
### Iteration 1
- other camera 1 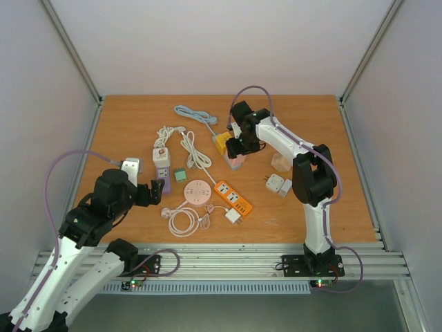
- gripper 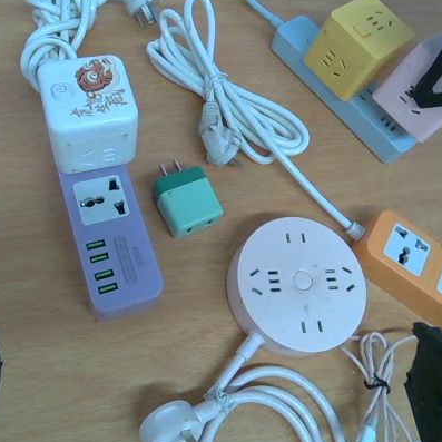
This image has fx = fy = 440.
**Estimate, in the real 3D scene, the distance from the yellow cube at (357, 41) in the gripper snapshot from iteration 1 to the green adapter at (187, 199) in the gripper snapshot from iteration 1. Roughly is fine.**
0.19 m.


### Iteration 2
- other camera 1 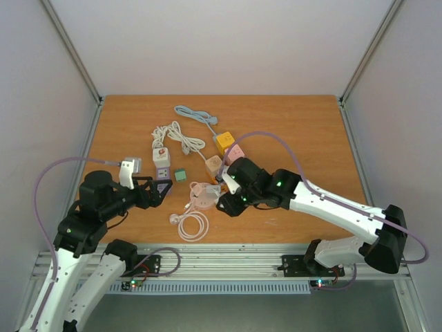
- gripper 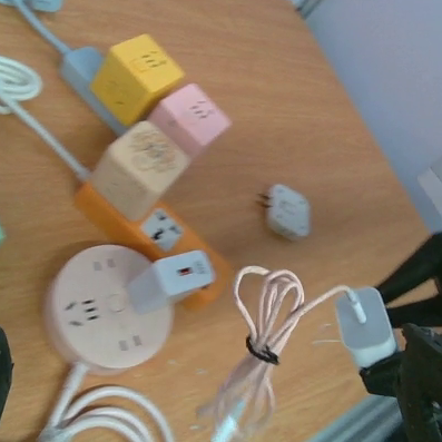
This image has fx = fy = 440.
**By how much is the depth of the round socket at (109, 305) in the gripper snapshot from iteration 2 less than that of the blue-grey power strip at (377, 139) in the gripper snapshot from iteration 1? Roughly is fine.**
0.06 m.

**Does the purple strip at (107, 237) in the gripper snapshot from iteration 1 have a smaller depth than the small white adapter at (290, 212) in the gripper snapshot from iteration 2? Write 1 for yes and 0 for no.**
1

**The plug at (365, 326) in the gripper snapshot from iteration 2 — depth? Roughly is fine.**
0.24 m.

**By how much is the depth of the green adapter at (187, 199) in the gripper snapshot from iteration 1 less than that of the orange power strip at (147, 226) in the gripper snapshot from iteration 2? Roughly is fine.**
0.07 m.

